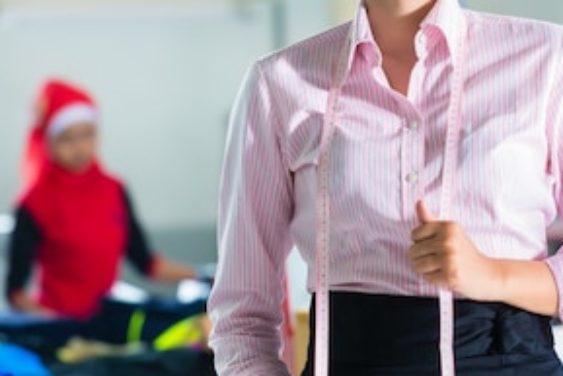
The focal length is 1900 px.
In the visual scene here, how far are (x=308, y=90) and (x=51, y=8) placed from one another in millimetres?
7276

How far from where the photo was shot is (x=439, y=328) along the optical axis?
2020 mm

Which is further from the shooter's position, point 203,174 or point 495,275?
point 203,174

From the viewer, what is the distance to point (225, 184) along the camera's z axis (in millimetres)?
2164

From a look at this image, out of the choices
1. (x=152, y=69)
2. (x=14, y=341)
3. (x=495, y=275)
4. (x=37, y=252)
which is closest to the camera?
(x=495, y=275)

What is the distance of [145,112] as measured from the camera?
12.4 meters

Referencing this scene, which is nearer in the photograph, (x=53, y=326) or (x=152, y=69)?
(x=53, y=326)

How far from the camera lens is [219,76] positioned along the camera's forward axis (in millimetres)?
12586

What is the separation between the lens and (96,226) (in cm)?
785

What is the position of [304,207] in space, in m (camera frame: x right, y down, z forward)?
(0.03, 0.02, 2.10)

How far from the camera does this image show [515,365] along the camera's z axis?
204 cm

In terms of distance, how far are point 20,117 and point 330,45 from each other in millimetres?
9804

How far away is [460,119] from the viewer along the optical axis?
2036mm

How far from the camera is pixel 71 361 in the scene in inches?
240

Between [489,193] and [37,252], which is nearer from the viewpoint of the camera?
[489,193]

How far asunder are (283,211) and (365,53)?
0.20 m

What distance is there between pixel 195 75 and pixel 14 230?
4982mm

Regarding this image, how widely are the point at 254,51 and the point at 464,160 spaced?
10.8 meters

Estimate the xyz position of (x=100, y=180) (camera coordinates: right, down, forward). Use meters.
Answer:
(-0.75, -0.03, 7.86)

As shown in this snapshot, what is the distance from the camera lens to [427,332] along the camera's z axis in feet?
6.64

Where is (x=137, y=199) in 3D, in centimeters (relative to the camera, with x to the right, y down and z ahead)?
(-94, 8, 1235)

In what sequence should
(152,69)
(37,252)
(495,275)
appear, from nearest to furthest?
(495,275) < (37,252) < (152,69)

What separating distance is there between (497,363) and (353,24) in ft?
1.32
